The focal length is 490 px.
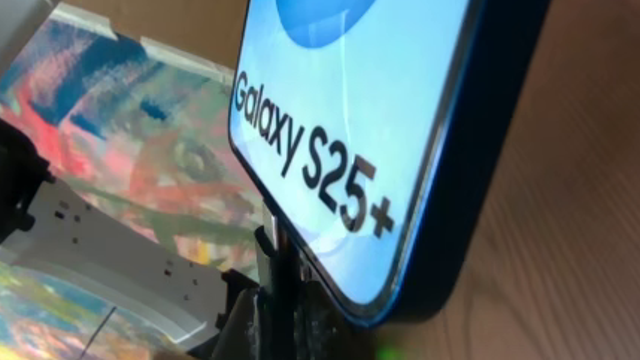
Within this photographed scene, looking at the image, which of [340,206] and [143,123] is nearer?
[340,206]

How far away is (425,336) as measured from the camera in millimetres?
435

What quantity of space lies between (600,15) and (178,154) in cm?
86.7

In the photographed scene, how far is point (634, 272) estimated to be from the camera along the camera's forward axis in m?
0.295

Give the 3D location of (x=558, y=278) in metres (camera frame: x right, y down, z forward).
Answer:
(0.154, 0.063, 0.337)

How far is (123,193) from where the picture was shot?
1124 mm

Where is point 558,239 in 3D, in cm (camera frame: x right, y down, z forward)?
(15.8, 3.9, 34.6)

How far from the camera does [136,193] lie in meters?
1.126

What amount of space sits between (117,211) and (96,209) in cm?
84.6

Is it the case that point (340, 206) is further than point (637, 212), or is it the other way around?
point (637, 212)

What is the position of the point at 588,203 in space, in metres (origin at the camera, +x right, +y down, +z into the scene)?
(0.172, 0.015, 0.333)

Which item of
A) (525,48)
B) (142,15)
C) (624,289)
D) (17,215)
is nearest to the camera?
(525,48)

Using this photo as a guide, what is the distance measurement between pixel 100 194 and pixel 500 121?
1210 mm

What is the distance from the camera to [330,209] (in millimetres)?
64

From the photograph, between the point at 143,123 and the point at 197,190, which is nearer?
the point at 143,123

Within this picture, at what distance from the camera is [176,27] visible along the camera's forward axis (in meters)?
0.854

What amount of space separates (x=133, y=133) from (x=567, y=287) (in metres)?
0.902

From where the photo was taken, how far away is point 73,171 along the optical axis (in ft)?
3.523

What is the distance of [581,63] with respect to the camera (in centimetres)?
37.1

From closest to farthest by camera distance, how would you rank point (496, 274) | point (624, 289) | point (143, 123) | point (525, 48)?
point (525, 48)
point (624, 289)
point (496, 274)
point (143, 123)

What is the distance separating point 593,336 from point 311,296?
280 mm

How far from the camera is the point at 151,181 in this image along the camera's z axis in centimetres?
110.3

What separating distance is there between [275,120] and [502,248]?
341 mm
